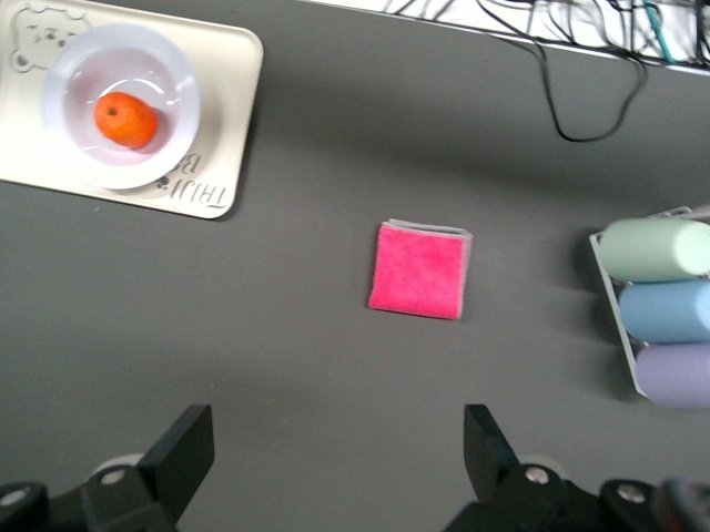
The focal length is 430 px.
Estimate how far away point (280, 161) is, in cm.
59.1
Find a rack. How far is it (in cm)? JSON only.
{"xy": [614, 309], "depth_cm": 55.2}
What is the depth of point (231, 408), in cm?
59.4
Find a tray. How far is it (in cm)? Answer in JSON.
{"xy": [229, 89], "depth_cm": 59.2}
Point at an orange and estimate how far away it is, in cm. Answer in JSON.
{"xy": [124, 120], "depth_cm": 54.4}
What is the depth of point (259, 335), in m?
0.59
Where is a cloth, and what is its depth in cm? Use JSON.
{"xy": [418, 269], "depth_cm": 56.6}
